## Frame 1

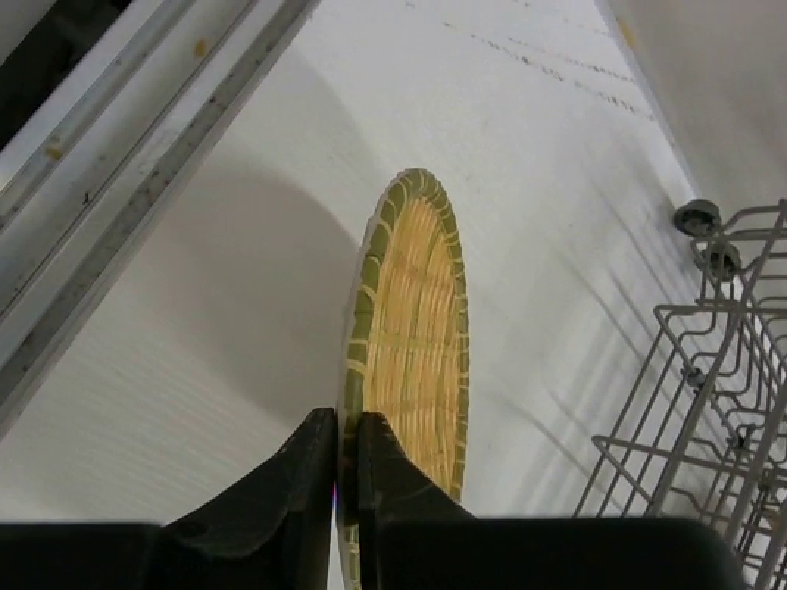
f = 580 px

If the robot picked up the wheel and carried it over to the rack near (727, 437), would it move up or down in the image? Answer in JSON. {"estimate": "down"}
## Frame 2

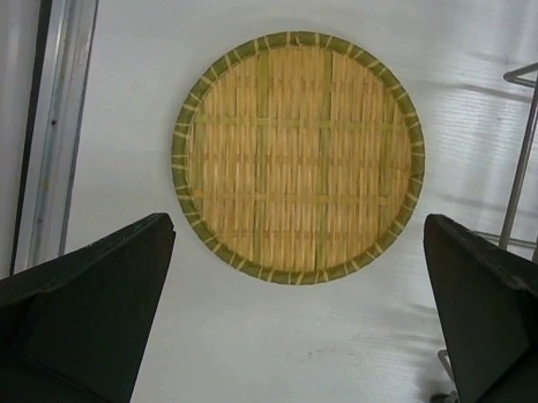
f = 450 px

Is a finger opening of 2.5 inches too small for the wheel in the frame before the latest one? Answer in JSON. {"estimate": false}
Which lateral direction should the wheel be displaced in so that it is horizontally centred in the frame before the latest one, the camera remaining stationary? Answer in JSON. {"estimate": "left"}
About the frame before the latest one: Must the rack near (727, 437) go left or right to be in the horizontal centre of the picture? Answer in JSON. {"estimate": "left"}
